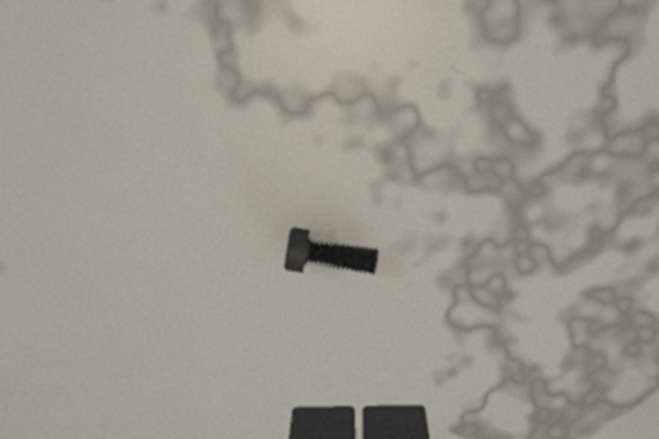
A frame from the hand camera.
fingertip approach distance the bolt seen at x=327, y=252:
2.9 inches.
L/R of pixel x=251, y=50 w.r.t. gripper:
Left.
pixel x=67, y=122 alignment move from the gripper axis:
Left: 3.0 inches; up: 1.0 inches.
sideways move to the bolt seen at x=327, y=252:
Left: 0.3 inches.
